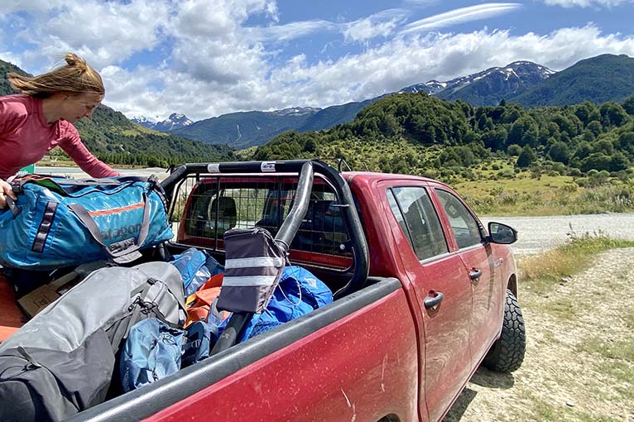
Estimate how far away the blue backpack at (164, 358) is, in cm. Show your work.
Opposite edges: (118, 365), (212, 329)
Physical size: about 34.3 cm
Apparent size = sqrt((212 - 118)^2 + (365 - 329)^2) = 101 px
Focal length: about 460 px
Distance from the camera = focal length * physical size / apparent size = 460 * 34.3 / 101 = 156.2 cm
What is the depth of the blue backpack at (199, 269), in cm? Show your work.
Opposite edges: (184, 294), (222, 266)
Physical size: about 28.1 cm
Apparent size = sqrt((222 - 184)^2 + (294 - 266)^2) = 47 px
Distance from the camera = focal length * physical size / apparent size = 460 * 28.1 / 47 = 275.0 cm
